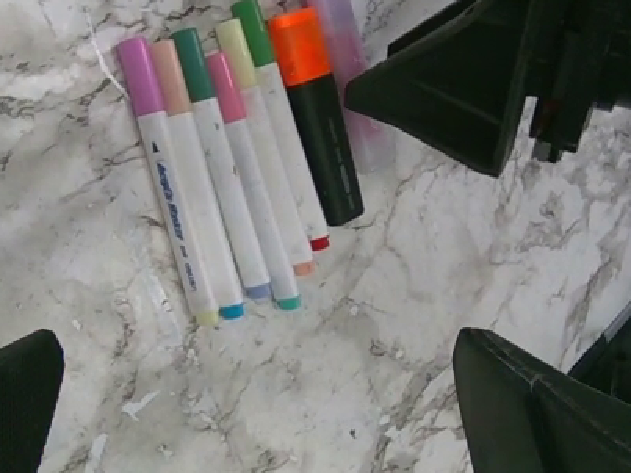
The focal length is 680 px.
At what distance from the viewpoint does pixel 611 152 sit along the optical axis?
0.564 meters

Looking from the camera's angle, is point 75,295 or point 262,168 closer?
point 75,295

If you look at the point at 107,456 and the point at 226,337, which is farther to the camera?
the point at 226,337

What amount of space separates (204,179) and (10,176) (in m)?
0.078

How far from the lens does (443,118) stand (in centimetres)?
29.1

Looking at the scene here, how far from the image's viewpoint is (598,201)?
550mm

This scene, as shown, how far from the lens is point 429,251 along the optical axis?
408mm

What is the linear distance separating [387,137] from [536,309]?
0.190 meters

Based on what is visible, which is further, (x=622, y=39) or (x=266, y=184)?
(x=266, y=184)

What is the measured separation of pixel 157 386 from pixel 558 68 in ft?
0.664

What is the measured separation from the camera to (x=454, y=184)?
42.6 centimetres

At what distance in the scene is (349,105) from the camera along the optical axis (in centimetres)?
31.2

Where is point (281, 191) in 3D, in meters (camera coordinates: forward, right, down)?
(0.318, -0.017, -0.021)

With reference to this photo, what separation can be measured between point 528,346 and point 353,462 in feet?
0.586

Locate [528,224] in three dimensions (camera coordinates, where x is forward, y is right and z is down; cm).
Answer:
(48.0, 14.8, -0.8)

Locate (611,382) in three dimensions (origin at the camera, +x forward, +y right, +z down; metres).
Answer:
(0.530, 0.229, 0.114)

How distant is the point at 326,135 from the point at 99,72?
0.113m

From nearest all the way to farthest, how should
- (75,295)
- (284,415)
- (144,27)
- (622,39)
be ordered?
(622,39) → (75,295) → (144,27) → (284,415)

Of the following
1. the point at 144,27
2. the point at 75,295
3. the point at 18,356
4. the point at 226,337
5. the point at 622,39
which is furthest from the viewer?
the point at 226,337

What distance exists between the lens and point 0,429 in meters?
0.114

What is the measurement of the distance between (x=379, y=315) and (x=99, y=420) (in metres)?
0.168

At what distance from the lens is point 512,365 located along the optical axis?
0.386 feet

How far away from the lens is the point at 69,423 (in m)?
0.260
